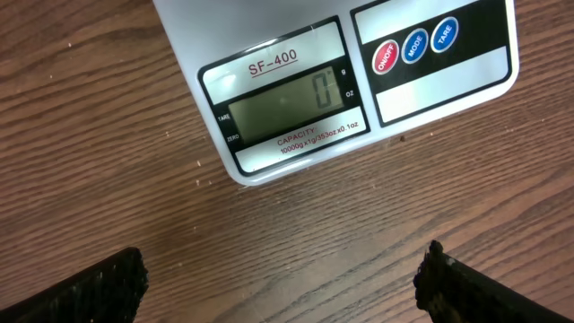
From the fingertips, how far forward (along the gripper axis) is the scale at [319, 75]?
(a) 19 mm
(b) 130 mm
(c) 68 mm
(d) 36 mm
c
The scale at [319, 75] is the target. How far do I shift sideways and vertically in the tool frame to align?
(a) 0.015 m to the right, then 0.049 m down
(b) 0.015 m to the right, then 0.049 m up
b
